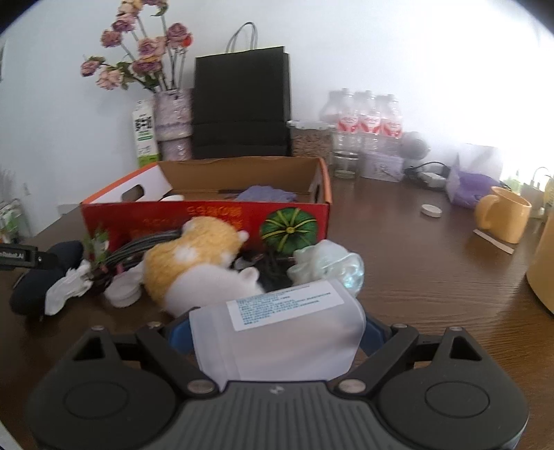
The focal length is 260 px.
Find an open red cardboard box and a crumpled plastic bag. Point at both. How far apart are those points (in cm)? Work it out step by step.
Open red cardboard box: pixel (207, 210), depth ≈ 26.3 cm
Crumpled plastic bag: pixel (329, 262), depth ≈ 20.0 cm
Gap in the image plane ≈ 12.6 cm
Depth gap = 26.3 − 20.0 = 6.3 cm
Distance = √(gap in the image plane² + depth gap²) = √(12.6² + 6.3²) = 14.1 cm
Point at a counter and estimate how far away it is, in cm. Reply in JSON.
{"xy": [432, 277], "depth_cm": 26.1}
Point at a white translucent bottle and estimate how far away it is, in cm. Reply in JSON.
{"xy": [277, 341], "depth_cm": 9.9}
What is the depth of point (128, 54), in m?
0.599
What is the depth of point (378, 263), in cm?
28.6
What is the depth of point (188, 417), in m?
0.043
